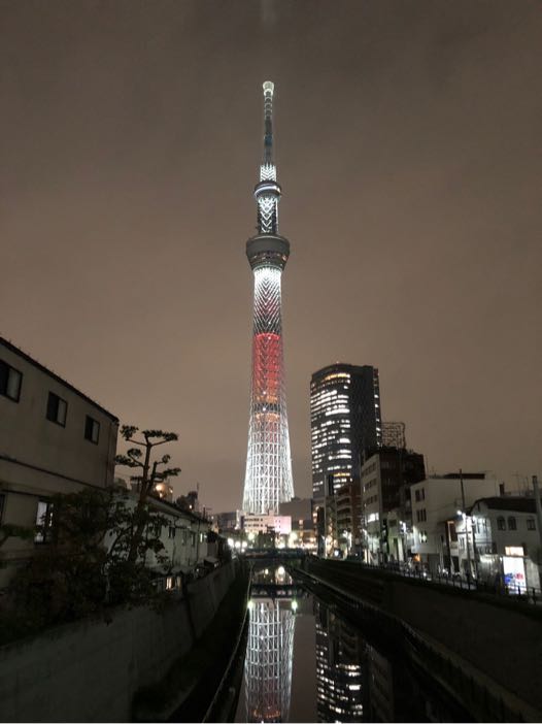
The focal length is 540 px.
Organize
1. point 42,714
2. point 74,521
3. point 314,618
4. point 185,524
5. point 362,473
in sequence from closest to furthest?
point 42,714 < point 74,521 < point 185,524 < point 314,618 < point 362,473

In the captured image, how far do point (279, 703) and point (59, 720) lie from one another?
48.3ft

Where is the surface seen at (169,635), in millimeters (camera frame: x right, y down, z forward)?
(-3428, 9239, 18219)

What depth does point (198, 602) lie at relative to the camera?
2458 centimetres

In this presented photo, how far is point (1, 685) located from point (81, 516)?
20.4ft

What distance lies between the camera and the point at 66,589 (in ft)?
39.6

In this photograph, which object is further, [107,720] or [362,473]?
[362,473]

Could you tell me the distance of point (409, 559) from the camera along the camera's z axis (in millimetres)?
50938

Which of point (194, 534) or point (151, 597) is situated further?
point (194, 534)

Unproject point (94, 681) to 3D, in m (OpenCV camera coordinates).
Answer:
(-3.86, 6.96, 11.77)

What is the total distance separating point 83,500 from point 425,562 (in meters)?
39.4

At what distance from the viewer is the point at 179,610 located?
20438 mm

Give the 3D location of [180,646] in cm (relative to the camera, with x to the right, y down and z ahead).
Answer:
(-329, 1036, 1969)

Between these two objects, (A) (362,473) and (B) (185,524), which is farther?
(A) (362,473)

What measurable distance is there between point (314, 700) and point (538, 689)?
38.1 ft

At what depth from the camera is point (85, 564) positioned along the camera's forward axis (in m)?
13.2

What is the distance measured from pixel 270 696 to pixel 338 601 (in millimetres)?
29279

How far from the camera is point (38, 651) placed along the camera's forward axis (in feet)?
32.3

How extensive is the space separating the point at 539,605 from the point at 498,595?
3.53m

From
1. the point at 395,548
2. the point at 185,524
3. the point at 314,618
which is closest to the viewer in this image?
the point at 185,524

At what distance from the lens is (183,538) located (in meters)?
36.8

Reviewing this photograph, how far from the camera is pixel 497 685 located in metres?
16.1

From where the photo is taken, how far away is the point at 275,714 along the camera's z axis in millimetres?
21094
